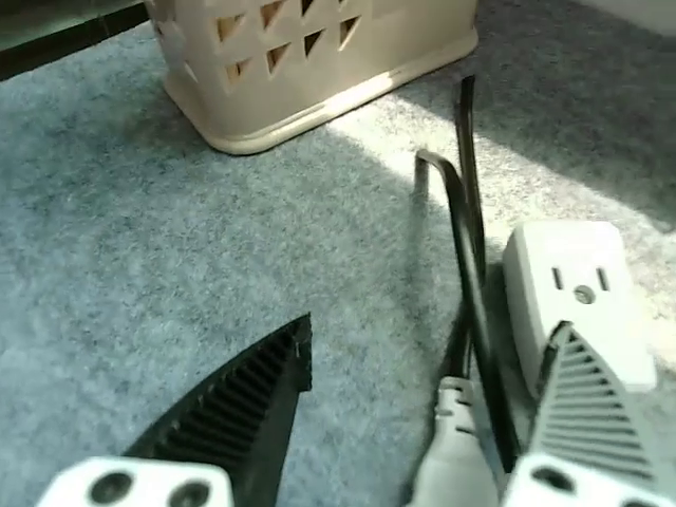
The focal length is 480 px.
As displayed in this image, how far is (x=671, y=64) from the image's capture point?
0.25 m

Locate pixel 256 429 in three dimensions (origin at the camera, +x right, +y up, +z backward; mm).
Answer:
(-16, -34, -92)

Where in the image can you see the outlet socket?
(575, 292)

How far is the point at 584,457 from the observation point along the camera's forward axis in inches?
3.12

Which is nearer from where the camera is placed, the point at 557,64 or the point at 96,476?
the point at 96,476

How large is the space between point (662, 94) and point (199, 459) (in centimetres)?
26.4

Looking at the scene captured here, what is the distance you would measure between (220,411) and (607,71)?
0.826 ft

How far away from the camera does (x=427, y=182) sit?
20.7 cm

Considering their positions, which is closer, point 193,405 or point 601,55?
point 193,405

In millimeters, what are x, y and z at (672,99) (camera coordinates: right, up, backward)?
(163, 76, -232)

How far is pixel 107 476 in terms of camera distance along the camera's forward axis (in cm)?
7.2

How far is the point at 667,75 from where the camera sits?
0.24 metres

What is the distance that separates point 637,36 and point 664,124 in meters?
0.07

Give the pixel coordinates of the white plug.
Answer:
[453,424]

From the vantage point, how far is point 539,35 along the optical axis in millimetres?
260

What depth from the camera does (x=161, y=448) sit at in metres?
0.08

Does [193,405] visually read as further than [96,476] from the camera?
Yes

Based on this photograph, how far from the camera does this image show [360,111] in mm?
233

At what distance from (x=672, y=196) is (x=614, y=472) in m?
0.17
